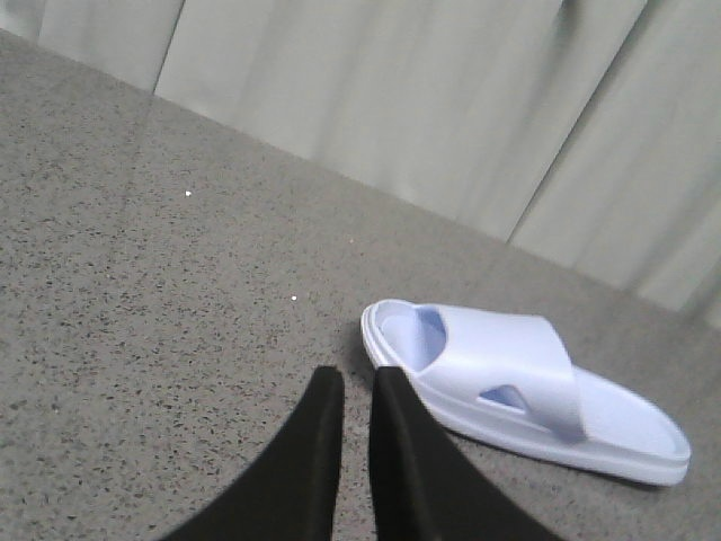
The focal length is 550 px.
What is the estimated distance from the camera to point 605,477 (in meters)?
0.352

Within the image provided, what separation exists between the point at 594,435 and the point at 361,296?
0.178m

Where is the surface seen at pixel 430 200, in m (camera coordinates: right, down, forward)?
(0.083, -0.057, 0.657)

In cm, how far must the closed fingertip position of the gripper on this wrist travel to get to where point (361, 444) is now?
18.6

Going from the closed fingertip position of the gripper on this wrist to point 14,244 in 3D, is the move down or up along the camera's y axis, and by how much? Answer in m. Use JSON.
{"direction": "up", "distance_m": 0.035}

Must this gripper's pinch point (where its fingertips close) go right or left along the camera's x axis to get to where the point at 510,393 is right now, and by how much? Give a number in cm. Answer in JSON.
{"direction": "right", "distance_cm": 8.7}

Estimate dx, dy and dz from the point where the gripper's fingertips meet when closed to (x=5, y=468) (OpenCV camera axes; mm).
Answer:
(-129, 47, 87)

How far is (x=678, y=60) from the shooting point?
0.591m

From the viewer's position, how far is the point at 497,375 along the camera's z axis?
31.9cm

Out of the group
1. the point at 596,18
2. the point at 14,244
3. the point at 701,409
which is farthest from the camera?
the point at 596,18

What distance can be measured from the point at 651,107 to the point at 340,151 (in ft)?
1.130

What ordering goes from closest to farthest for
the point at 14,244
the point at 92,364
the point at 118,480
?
1. the point at 118,480
2. the point at 92,364
3. the point at 14,244

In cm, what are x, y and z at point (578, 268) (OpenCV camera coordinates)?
(27.5, 2.6, 70.6)

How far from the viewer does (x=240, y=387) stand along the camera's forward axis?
11.30 inches

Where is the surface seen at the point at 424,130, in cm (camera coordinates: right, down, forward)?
(7.0, -13.2, 62.1)

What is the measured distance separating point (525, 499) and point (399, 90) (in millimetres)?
431

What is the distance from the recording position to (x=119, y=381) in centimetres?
25.8

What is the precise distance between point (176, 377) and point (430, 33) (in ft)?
1.468

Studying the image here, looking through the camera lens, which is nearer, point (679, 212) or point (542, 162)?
point (542, 162)

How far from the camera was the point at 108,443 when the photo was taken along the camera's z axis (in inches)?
9.04

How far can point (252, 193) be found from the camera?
490 millimetres

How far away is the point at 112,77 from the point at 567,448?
21.14 inches

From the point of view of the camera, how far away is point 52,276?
29.6 cm

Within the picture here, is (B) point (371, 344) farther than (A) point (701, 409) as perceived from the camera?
No

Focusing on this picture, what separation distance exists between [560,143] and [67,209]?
1.643ft

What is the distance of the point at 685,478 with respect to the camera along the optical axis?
0.391 m

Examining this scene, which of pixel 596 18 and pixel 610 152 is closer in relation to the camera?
pixel 596 18
